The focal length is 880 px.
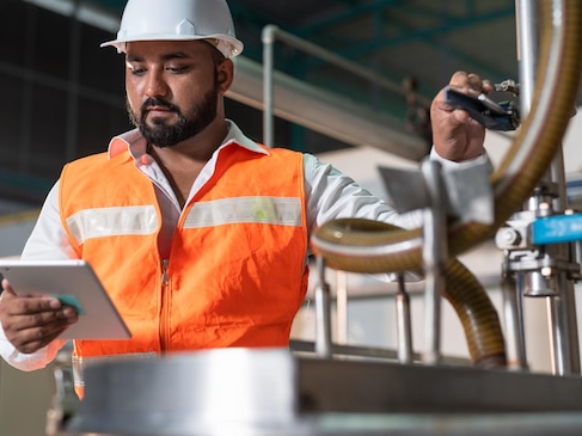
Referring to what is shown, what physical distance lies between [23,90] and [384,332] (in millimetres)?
4102

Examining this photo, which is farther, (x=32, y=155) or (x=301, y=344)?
(x=32, y=155)

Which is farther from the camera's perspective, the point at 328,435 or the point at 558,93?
the point at 558,93

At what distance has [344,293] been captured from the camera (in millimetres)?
3847

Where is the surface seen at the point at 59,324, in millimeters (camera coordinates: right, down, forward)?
(-318, 146, 1207)

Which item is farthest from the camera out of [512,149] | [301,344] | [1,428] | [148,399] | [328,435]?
[1,428]

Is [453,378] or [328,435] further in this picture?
[453,378]

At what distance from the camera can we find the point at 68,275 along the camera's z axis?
1095 millimetres

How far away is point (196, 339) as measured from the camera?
4.59 ft

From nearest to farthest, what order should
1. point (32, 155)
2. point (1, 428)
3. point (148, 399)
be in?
1. point (148, 399)
2. point (1, 428)
3. point (32, 155)

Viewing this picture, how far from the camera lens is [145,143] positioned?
163 centimetres

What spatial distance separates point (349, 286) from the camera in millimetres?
4637

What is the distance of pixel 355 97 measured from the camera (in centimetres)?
894

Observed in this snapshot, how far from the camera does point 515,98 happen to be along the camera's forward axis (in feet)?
4.19

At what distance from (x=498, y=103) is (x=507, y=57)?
7241mm

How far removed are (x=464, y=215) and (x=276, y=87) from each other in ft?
6.87

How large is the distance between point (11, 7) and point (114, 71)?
3.70ft

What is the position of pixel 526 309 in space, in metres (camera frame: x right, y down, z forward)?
(1.09, 0.42, 4.09)

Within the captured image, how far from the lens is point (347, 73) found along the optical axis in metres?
8.80

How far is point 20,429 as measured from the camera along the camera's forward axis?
330 cm

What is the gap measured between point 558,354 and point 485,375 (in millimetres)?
415

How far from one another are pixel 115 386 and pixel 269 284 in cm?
77

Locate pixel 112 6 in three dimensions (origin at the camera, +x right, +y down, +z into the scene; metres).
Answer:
(-1.51, -1.79, 7.43)
